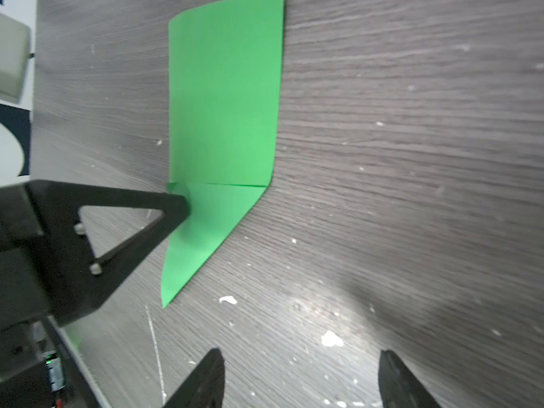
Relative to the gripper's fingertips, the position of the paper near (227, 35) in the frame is higher.
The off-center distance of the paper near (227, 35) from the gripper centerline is 45 mm to the left.
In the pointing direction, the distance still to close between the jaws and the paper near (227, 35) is 136 mm.
